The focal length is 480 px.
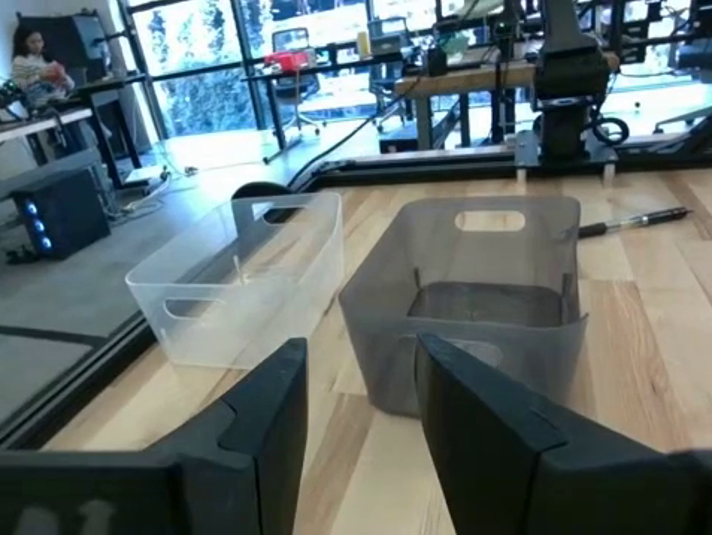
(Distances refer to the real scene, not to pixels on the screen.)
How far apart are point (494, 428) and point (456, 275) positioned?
0.395 metres

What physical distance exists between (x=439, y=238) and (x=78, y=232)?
325.3cm

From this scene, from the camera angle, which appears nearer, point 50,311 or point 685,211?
point 685,211

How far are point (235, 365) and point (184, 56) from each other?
4.220 m

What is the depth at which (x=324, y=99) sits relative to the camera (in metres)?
3.545

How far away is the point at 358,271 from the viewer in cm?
33.7

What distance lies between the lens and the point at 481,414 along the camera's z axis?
74mm

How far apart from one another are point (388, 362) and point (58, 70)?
3979 mm

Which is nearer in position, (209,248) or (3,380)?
(209,248)

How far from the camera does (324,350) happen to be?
390 mm

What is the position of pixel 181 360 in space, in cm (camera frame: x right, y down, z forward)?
(-14.5, 7.7, 38.9)

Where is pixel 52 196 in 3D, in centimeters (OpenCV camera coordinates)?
(-191.4, -45.0, 288.9)

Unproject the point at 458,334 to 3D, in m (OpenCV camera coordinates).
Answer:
(0.056, 0.036, 0.270)

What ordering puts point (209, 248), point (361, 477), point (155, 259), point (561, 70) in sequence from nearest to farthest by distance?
point (361, 477) → point (155, 259) → point (209, 248) → point (561, 70)

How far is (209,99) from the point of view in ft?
13.594

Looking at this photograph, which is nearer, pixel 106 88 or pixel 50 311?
pixel 50 311

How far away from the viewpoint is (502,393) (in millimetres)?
77

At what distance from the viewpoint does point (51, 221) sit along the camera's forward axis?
2.892m

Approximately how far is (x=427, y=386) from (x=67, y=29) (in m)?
4.377

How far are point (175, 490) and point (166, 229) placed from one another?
3438mm

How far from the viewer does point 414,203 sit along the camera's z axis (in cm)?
43.3

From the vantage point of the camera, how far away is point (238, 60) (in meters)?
3.877

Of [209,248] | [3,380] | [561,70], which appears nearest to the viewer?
[209,248]
